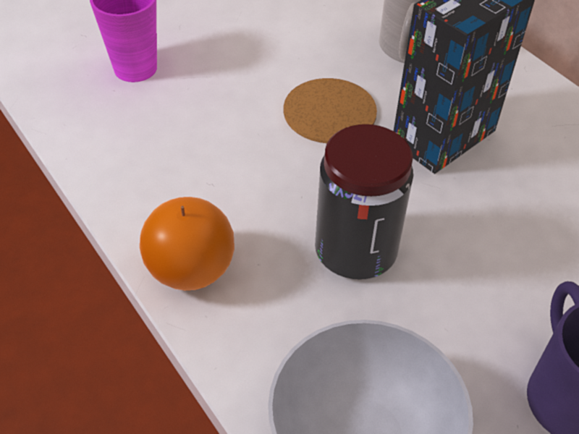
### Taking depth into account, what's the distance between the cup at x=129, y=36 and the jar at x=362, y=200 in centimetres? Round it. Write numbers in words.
thirty-four centimetres

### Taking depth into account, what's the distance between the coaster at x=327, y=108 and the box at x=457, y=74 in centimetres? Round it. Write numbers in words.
eighteen centimetres

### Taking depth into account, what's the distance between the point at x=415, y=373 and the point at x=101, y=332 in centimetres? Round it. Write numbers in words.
one hundred three centimetres

